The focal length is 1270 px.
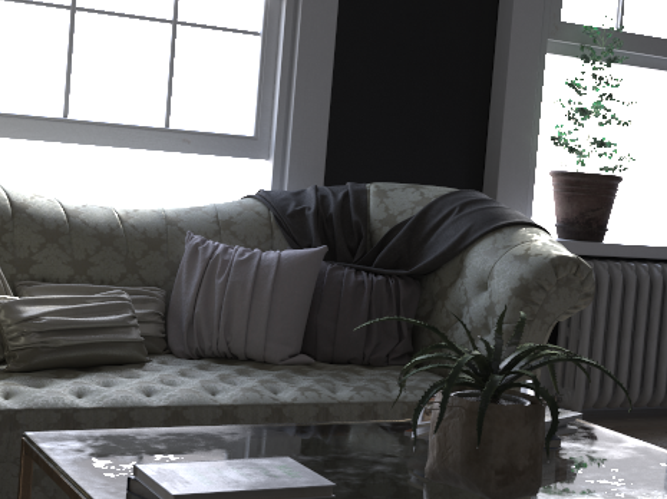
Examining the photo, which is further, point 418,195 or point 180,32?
point 180,32

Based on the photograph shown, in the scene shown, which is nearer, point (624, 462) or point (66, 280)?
point (624, 462)

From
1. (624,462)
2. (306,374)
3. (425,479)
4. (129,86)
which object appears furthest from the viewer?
(129,86)

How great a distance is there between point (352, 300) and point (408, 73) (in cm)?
162

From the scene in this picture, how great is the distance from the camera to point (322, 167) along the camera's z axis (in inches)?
226

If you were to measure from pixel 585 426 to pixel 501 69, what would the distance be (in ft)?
10.4

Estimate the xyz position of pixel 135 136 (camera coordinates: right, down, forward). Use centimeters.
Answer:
(-83, -47, 546)

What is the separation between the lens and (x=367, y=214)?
16.9 feet

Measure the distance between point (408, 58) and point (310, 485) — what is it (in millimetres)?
3983

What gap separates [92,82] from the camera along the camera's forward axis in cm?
539

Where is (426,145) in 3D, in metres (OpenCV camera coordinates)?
(0.45, -0.50, 6.13)

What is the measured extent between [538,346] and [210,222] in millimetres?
2670

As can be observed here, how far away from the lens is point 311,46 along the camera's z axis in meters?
5.67

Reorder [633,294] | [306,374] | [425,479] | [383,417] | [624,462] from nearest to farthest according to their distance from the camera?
[425,479] < [624,462] < [383,417] < [306,374] < [633,294]

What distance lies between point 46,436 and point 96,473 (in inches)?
12.8

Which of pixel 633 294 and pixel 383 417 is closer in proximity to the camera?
pixel 383 417

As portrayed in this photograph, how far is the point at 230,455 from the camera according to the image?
2.73m

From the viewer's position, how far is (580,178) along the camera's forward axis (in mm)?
6184

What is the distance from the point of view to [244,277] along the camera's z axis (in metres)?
4.70

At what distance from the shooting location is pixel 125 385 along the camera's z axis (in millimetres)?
4069

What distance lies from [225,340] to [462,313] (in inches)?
34.8

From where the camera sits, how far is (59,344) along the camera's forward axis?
4.19 m

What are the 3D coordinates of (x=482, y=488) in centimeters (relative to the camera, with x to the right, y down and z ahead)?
(29, 47, 247)
